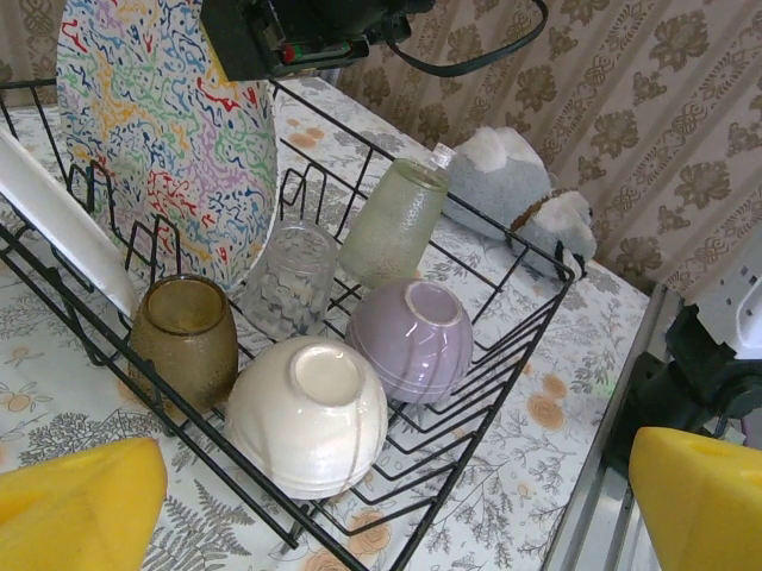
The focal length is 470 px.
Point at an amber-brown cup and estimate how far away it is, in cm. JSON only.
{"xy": [183, 327], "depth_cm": 27.2}
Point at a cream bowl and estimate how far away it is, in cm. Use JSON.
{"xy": [305, 419], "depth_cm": 27.9}
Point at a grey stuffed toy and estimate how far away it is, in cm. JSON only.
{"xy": [498, 175], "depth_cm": 59.5}
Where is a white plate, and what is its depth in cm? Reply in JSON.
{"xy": [30, 189], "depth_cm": 23.9}
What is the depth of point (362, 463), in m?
0.299
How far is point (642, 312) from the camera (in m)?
0.657
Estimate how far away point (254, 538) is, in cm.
29.7
